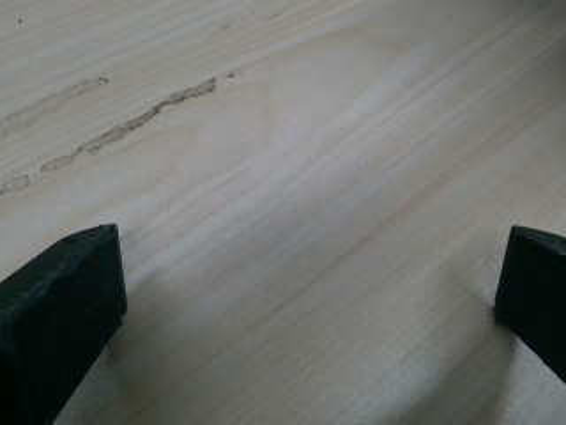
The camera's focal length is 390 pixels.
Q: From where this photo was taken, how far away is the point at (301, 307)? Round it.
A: 10 cm.
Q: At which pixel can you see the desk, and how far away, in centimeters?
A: (299, 133), 13 cm
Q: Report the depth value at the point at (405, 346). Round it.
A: 10 cm.
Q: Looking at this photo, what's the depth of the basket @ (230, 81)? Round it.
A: No basket in this image.
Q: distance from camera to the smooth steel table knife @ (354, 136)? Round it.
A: Smooth steel table knife not found.
